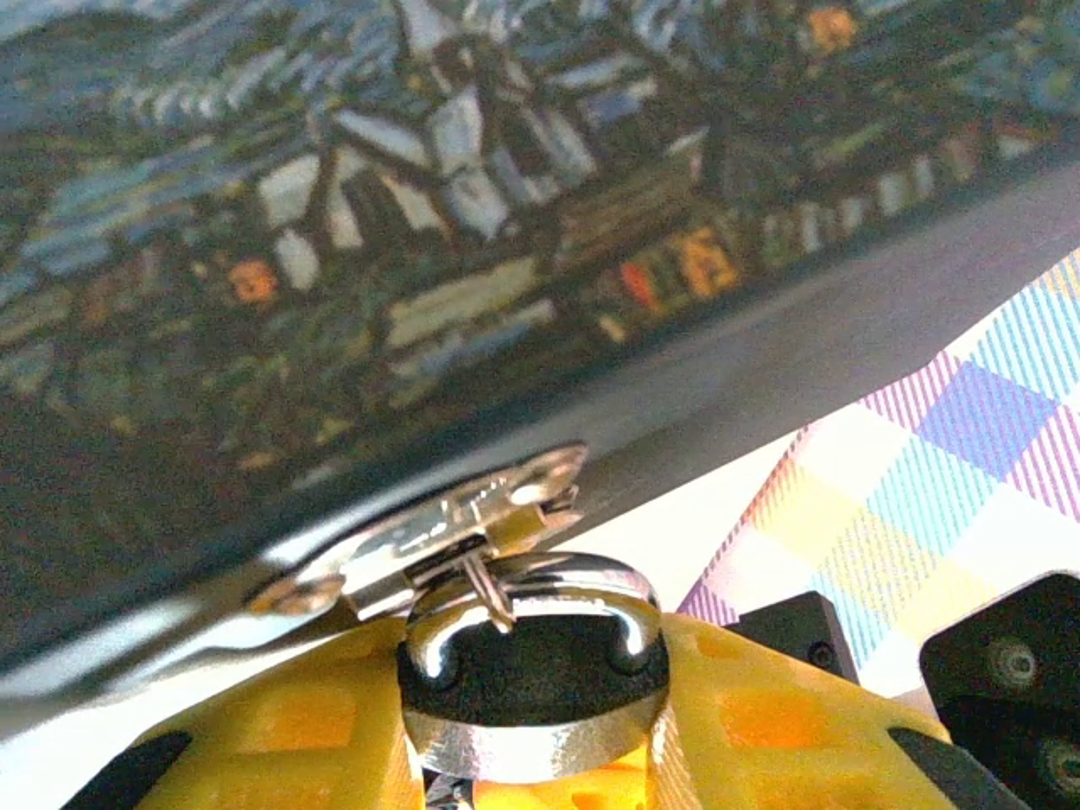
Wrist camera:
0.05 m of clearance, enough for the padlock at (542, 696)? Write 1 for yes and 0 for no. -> 1
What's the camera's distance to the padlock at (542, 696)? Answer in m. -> 0.072 m, roughly.
